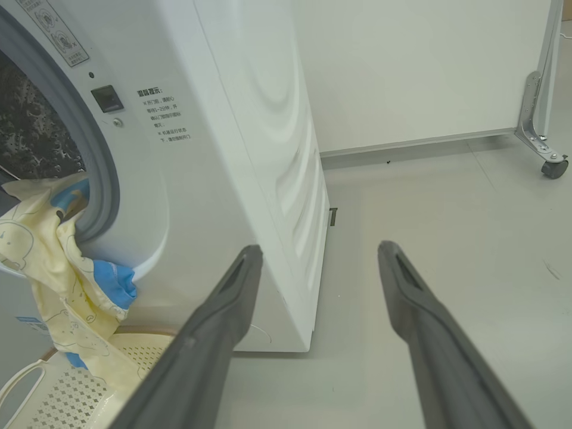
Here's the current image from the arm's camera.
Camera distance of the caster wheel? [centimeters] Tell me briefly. In this image, the depth of the caster wheel is roughly 67.5 centimeters.
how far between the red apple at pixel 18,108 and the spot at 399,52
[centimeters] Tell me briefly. I can't find the red apple in this picture.
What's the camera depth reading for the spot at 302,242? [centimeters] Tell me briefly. The estimated depth of the spot at 302,242 from the camera is 51.8 centimeters.
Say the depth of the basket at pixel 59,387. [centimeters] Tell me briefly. The depth of the basket at pixel 59,387 is 52.2 centimeters.
